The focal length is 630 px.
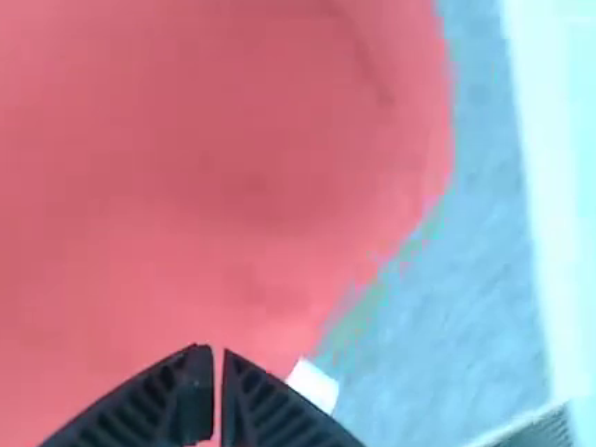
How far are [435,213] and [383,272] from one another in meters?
0.04

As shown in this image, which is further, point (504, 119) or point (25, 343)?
point (504, 119)

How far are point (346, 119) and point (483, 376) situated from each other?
14.5 centimetres

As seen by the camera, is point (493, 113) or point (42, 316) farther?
point (493, 113)

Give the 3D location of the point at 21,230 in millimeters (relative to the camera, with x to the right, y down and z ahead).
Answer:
(-96, 2, 212)

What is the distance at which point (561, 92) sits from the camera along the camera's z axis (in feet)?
0.99

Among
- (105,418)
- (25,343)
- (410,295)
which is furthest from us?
(410,295)

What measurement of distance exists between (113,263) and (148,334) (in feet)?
0.10

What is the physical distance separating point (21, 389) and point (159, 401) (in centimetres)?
13.5

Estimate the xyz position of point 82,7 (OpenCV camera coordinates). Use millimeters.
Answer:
(-72, -72, 211)

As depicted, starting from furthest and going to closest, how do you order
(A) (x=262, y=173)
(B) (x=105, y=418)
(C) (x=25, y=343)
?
(A) (x=262, y=173), (C) (x=25, y=343), (B) (x=105, y=418)

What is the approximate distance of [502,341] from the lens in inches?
12.15

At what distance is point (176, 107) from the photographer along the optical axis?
229 mm

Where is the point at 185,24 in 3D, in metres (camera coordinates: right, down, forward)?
(-0.040, -0.071, 0.226)

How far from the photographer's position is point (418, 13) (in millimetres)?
265

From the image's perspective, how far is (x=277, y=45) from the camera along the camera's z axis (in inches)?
9.53

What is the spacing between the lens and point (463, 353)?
0.984 ft

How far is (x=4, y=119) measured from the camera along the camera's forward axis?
206 mm

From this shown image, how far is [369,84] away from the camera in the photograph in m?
0.26

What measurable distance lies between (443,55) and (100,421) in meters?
0.22

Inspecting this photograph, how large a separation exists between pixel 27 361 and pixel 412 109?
18.3 cm

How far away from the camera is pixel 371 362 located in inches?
11.02

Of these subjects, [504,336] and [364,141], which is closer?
[364,141]
